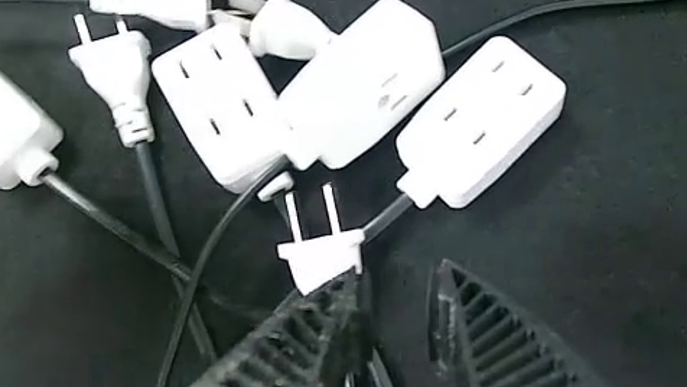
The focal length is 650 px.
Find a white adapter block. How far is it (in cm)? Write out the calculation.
Pixel: (501, 101)
Edges: (408, 194), (539, 63)
Span in the image = sqrt((539 - 408)^2 + (194 - 63)^2) = 185 px
Physical span: about 5.6 cm
Depth = focal length * physical span / span in the image = 650 * 5.6 / 185 = 19.7 cm
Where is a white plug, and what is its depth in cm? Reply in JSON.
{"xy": [18, 137], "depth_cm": 21.6}
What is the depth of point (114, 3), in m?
0.227
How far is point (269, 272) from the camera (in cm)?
21.0
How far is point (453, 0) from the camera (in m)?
0.227
